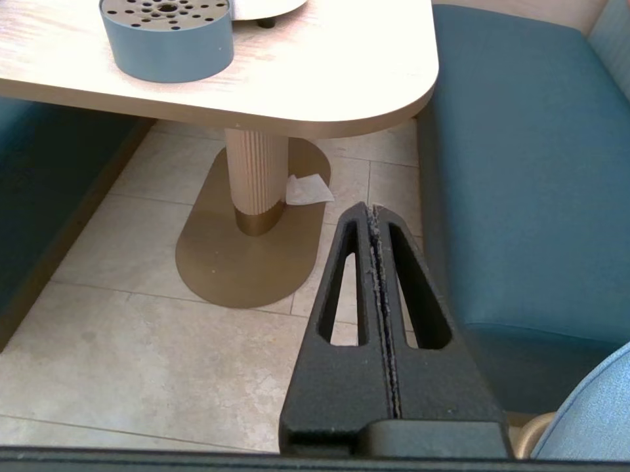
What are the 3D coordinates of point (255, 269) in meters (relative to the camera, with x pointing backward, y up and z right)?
(-1.148, -0.092, -0.163)

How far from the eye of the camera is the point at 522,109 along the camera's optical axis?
927 mm

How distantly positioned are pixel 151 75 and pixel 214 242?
84.7 cm

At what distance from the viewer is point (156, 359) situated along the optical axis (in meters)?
0.970

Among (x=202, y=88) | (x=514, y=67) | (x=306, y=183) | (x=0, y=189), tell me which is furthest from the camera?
(x=306, y=183)

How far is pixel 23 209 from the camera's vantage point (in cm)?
91.4

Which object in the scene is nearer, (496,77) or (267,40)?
(267,40)

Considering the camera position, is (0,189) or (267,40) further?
(0,189)

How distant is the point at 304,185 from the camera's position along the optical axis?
135.8 cm

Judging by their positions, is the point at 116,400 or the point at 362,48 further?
the point at 116,400

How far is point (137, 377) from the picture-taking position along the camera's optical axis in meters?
0.942

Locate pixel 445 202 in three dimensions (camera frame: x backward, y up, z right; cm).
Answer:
(-79.6, 6.4, 24.5)

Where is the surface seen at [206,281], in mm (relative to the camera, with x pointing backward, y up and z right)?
(-1118, -120, -288)

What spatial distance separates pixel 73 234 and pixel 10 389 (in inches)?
15.80

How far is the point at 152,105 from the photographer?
1.222ft

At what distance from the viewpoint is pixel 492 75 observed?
1.033 metres

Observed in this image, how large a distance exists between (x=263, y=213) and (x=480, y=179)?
23.92 inches

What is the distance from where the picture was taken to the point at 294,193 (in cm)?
133.4

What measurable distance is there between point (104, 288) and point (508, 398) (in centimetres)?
96.4

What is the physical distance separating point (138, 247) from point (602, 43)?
4.659 feet

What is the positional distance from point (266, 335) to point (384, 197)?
23.80 inches

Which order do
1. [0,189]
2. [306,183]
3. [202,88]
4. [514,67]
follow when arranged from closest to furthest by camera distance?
[202,88] → [0,189] → [514,67] → [306,183]

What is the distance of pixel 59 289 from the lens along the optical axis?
3.518 ft
